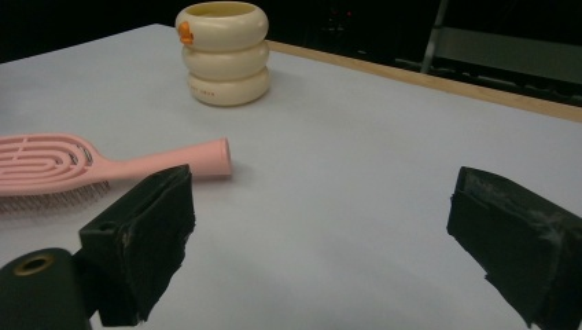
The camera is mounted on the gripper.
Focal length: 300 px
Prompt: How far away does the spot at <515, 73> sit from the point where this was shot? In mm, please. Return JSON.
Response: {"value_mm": 1451}

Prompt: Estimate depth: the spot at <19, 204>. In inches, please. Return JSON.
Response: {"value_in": 9.3}

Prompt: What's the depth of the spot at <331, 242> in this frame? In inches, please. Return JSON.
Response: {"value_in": 8.2}

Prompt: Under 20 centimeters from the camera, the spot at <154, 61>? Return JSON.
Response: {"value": false}

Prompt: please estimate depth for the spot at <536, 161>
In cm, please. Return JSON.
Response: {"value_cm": 27.9}

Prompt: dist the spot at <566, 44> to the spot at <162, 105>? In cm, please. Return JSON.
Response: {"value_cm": 166.7}

